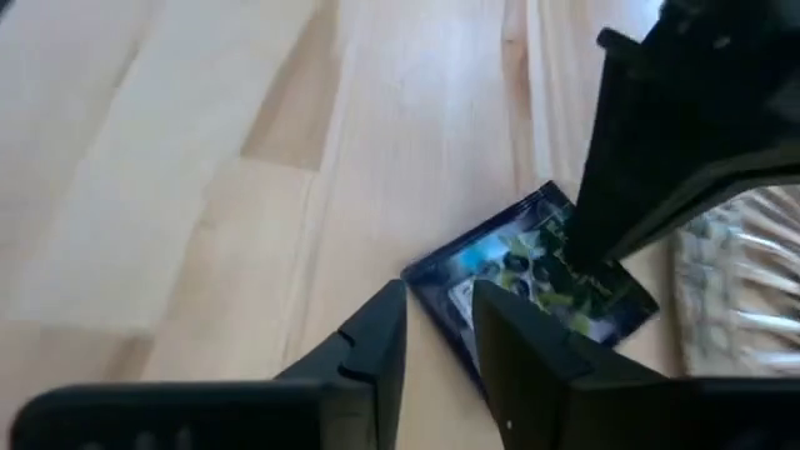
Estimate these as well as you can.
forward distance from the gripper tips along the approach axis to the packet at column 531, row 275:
32 mm
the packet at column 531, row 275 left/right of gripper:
right
